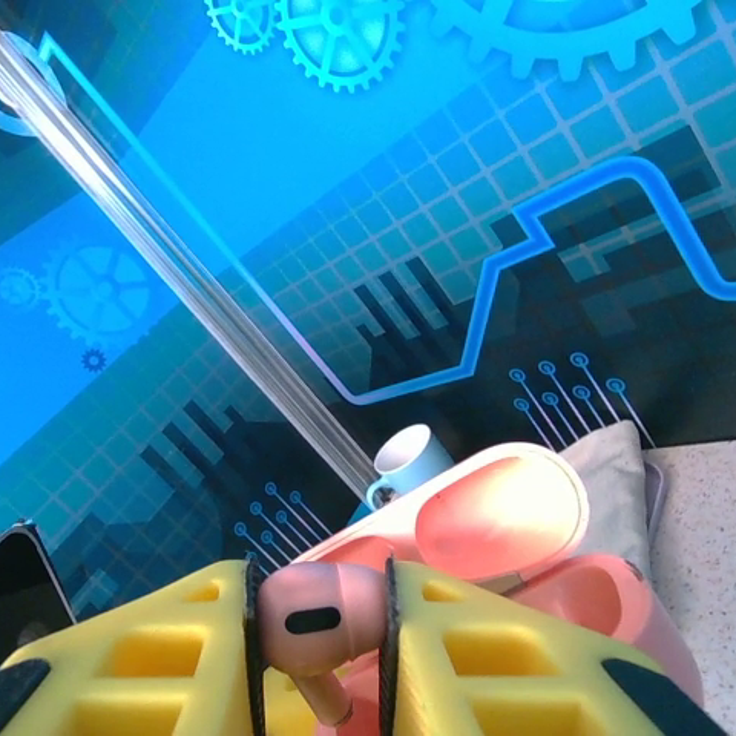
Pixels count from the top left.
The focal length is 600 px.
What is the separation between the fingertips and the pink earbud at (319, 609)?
12 millimeters
